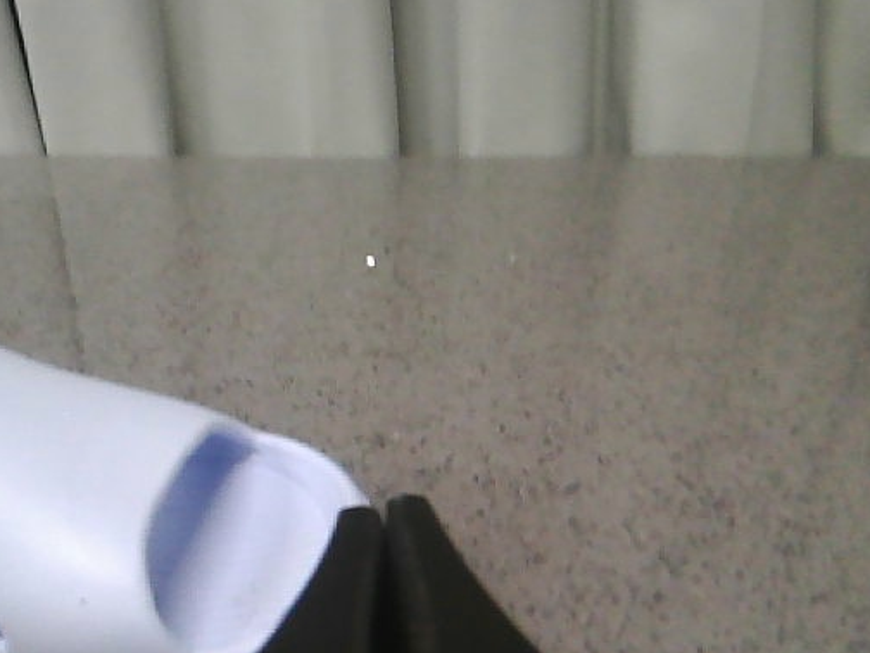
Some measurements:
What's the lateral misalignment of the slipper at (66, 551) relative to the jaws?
left: 6.7 cm

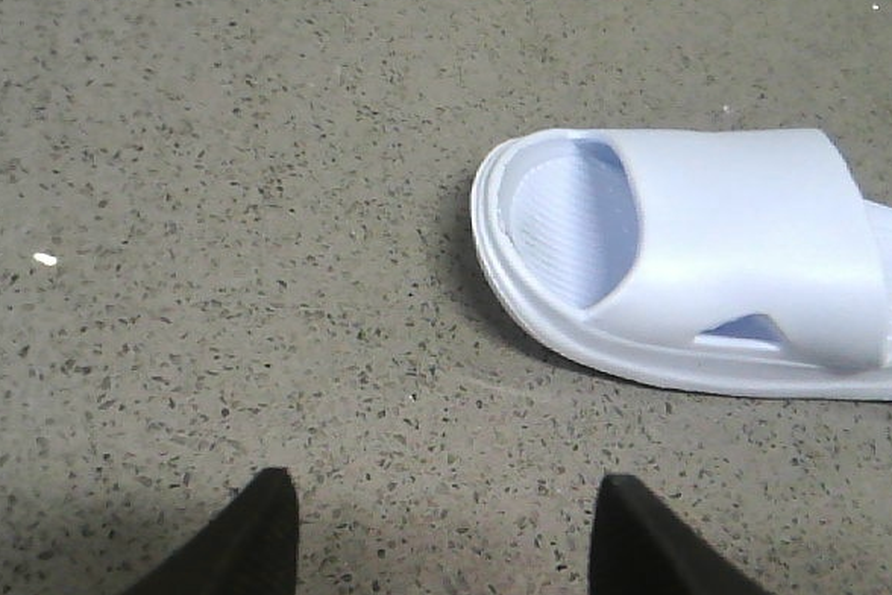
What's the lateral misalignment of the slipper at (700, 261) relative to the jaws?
right: 7.7 cm

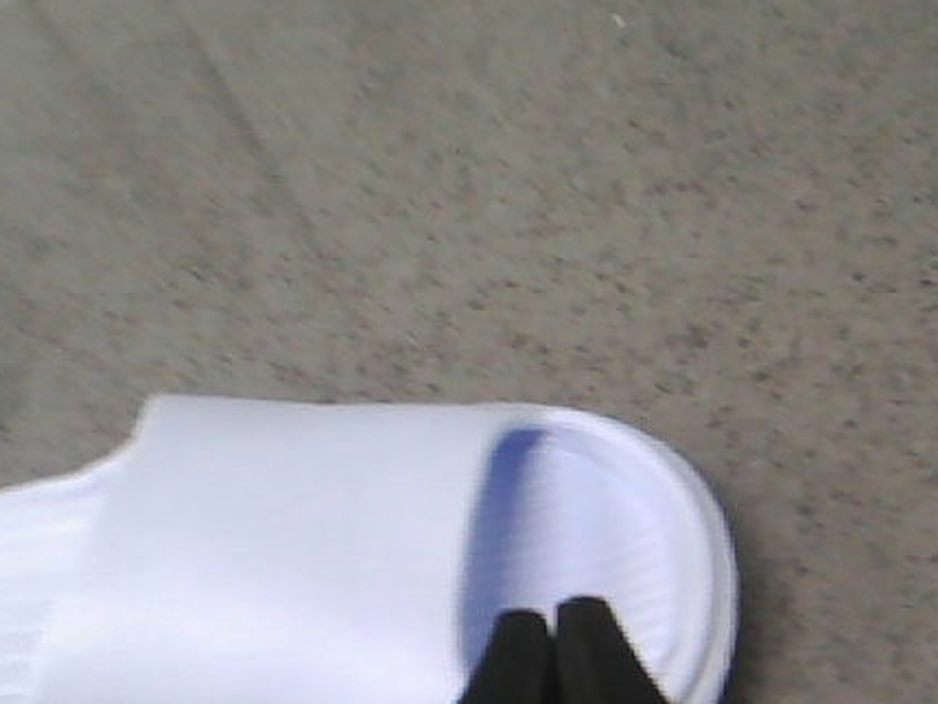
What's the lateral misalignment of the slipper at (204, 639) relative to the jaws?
left: 6.3 cm

